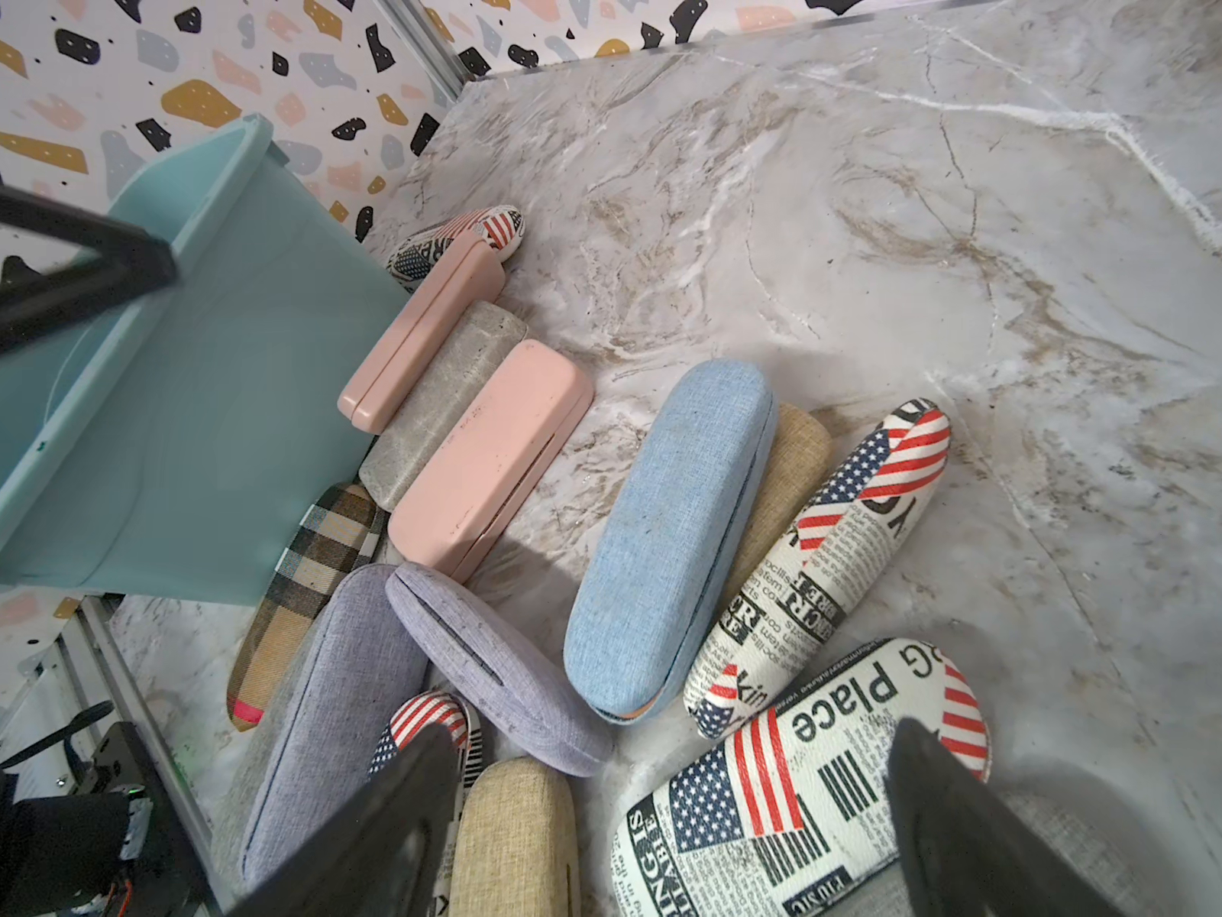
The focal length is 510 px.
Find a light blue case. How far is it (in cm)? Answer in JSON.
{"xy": [684, 504], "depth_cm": 21.9}
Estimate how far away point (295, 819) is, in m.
0.254
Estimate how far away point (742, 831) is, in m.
0.197
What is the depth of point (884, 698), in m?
0.192
